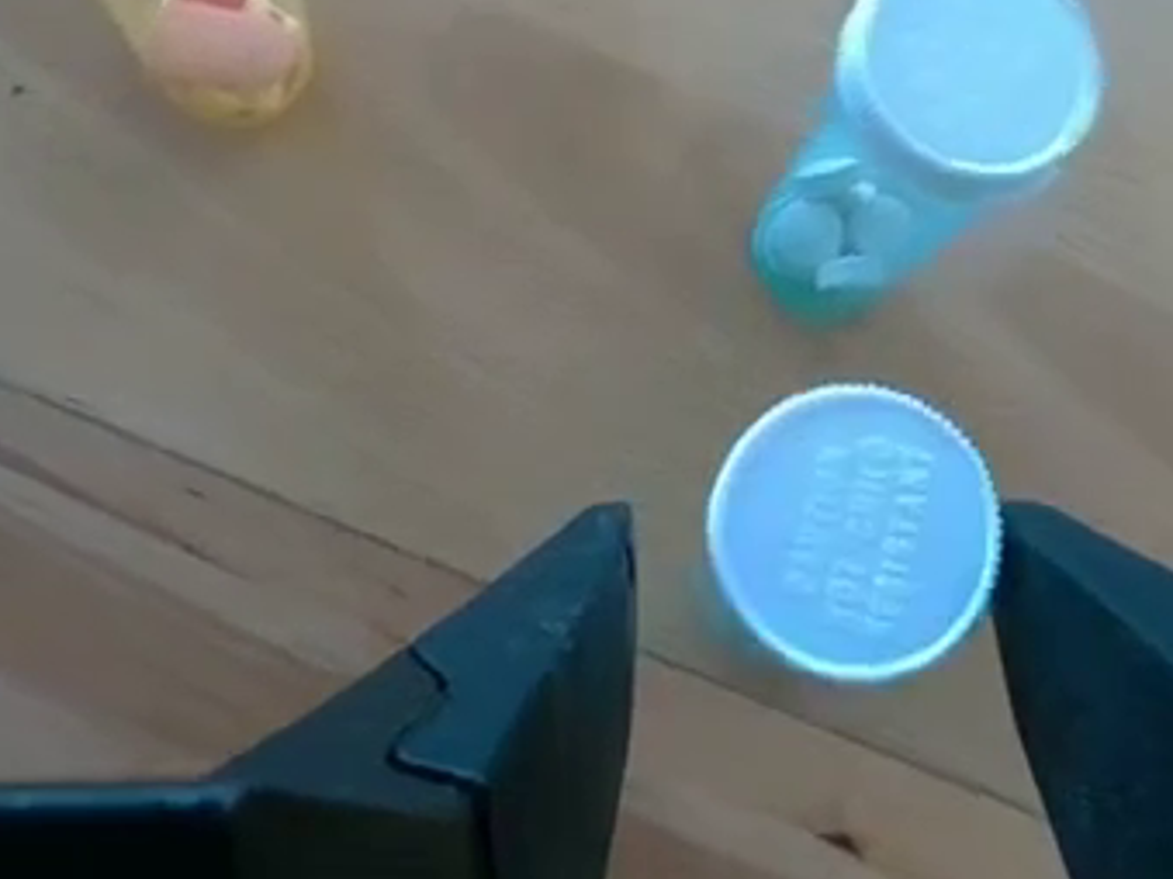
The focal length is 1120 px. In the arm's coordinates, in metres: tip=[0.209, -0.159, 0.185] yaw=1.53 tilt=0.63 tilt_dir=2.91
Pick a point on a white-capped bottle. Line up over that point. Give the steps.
White-capped bottle: at (856, 534)
Going straight down, the gripper lands at: (833, 544)
Offset right in the picture ~ -0.001 m
Offset up in the picture ~ 0.000 m
Picture right, in the arm's axes = (cos(yaw), sin(yaw)) = (cos(1.53), sin(1.53)) = (0.041, 0.999)
Picture up, in the arm's axes = (-sin(yaw), cos(yaw)) = (-0.999, 0.041)
Move = offset right * picture right + offset up * picture up = -0.001 * (0.041, 0.999) + 0.000 * (-0.999, 0.041) = (0.000, -0.001) m
Target = tip + move = (0.209, -0.159) + (0.000, -0.001) = (0.209, -0.160) m
Distance to move = sqrt(0.000**2 + (-0.001)**2) = 0.001 m
Lined up already (within 0.02 m)? 0.001 < 0.02, so yes
